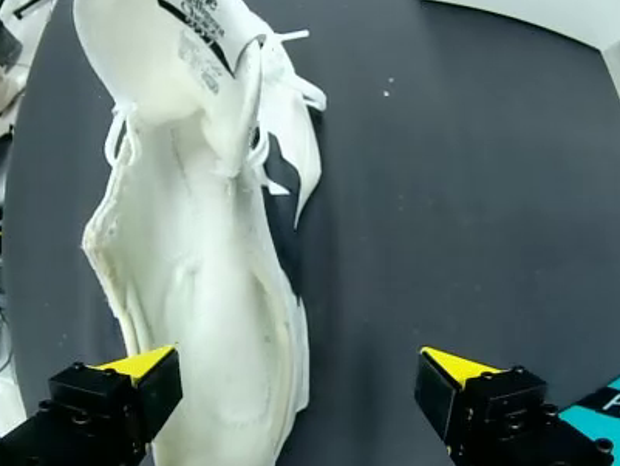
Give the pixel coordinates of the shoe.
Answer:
(198, 246)

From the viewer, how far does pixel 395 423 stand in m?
0.205

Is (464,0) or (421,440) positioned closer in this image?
(421,440)

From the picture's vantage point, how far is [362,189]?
0.220m

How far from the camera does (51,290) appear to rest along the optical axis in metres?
0.202

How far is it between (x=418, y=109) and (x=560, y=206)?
0.516 feet

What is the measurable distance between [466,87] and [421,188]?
0.345 ft

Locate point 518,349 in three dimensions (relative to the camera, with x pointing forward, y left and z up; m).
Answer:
(0.215, -0.171, -0.093)

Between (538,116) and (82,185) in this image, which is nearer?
(82,185)

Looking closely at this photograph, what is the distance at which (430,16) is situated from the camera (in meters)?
0.240

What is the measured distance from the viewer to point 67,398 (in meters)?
0.058

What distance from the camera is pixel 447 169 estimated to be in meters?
0.225

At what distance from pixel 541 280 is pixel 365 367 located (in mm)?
165

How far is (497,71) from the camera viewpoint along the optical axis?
0.782 ft

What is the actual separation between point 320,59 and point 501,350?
0.268 metres

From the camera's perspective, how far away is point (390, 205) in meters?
0.220

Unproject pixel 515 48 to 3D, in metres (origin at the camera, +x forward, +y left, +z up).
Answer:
(0.244, -0.209, 0.186)

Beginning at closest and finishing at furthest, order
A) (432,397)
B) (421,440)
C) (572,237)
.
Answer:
(432,397)
(421,440)
(572,237)
